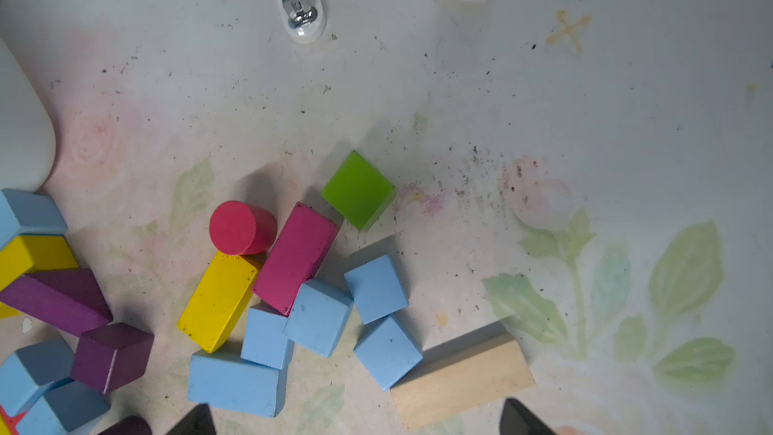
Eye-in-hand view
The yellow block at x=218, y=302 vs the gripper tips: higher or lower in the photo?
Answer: Higher
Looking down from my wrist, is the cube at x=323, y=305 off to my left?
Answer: Yes
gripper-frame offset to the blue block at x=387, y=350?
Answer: 0.020 m to the right, then 0.045 m down, then 0.070 m forward
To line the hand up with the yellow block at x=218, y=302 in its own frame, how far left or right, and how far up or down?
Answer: 0.085 m to the left, then 0.034 m down
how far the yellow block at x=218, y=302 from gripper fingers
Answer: ~0.131 m
